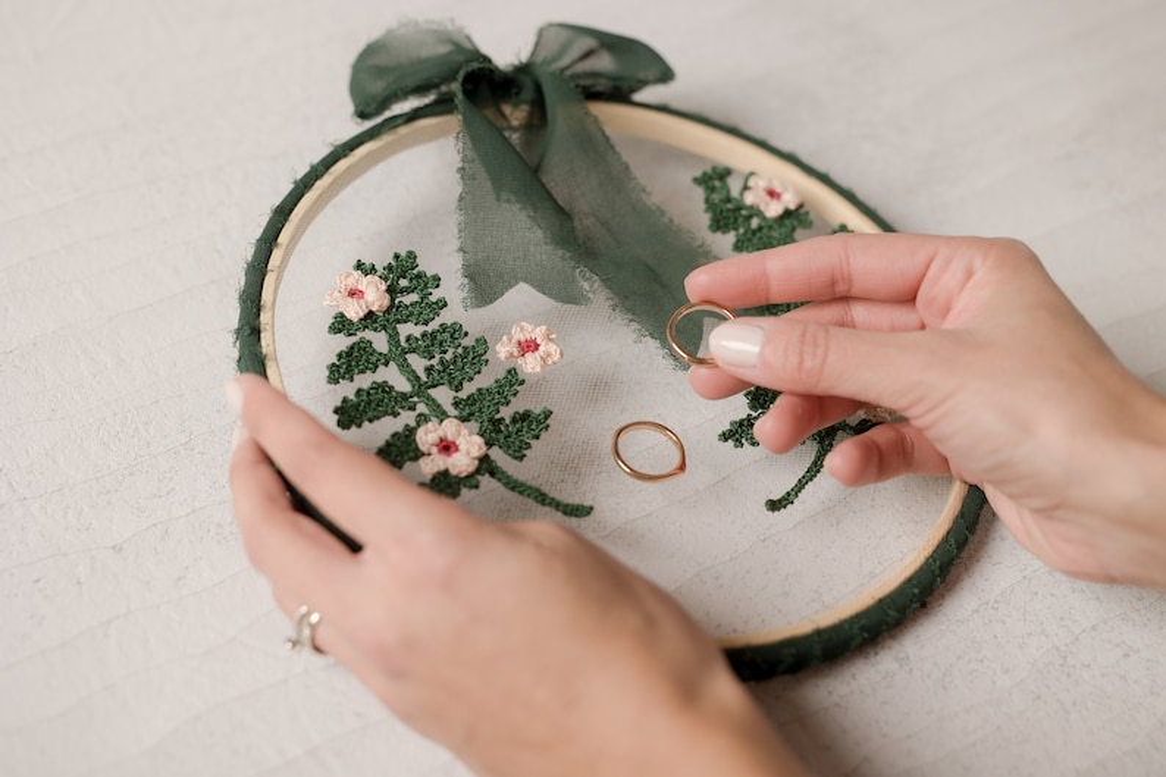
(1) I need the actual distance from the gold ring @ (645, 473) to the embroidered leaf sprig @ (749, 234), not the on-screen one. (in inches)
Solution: Around 3.6 inches, point to point.
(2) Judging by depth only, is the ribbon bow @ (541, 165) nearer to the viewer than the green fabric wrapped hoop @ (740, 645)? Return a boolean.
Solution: False
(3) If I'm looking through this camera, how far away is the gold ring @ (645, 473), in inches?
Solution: I'd estimate 16.1 inches.
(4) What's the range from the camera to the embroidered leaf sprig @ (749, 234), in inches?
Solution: Depth: 17.9 inches.
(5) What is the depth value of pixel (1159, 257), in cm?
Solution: It's 48.1 centimetres away.
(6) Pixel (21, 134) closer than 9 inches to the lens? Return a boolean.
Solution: False
